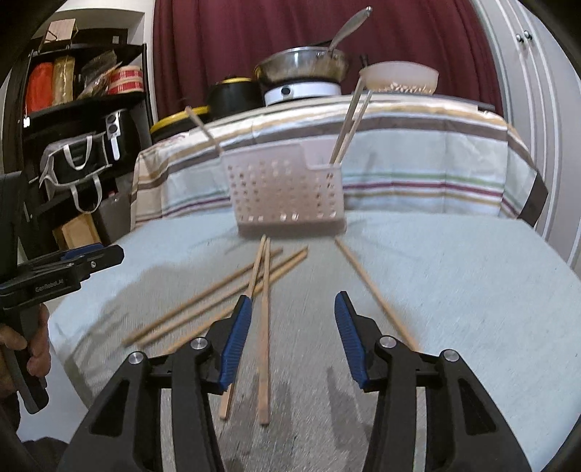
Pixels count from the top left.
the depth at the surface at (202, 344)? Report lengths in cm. 7.5 cm.
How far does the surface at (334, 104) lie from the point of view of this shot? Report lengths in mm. 456 mm.
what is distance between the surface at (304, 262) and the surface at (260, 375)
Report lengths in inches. 6.3 in.
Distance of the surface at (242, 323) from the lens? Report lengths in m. 0.099 m.
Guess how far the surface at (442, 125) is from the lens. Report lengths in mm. 346 mm.
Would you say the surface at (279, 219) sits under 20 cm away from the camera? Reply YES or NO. NO.
